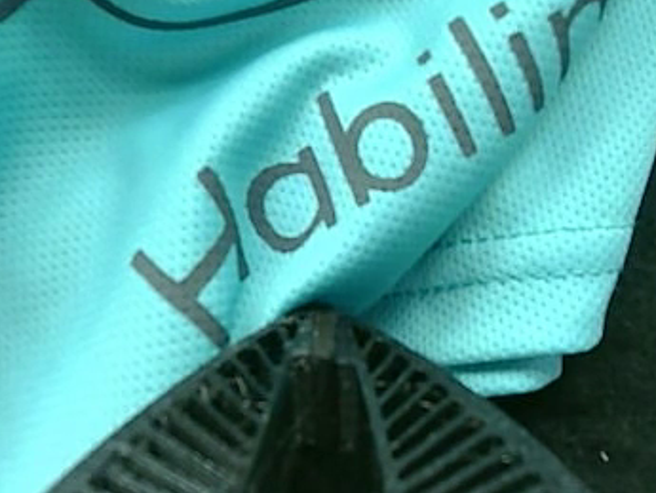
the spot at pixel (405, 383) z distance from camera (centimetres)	11.2
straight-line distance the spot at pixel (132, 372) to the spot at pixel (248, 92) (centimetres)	4.4
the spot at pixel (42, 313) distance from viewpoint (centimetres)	13.1
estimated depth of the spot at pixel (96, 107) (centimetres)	13.1
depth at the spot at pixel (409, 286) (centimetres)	13.2
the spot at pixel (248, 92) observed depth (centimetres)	12.6
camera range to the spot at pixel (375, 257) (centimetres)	12.3
